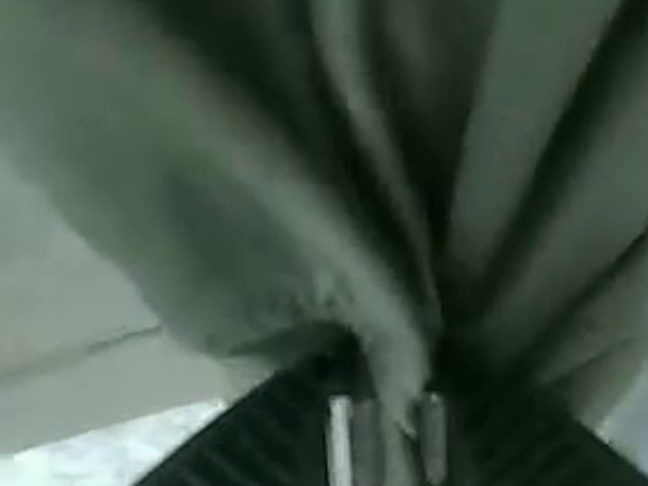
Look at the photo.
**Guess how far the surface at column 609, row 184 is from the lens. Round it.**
That's 13cm.

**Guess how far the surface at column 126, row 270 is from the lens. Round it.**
That's 15cm.

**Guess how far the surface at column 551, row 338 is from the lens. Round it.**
That's 14cm.

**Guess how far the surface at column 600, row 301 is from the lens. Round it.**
That's 14cm.

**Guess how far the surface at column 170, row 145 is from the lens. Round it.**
That's 14cm.

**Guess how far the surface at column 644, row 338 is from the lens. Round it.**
That's 15cm.

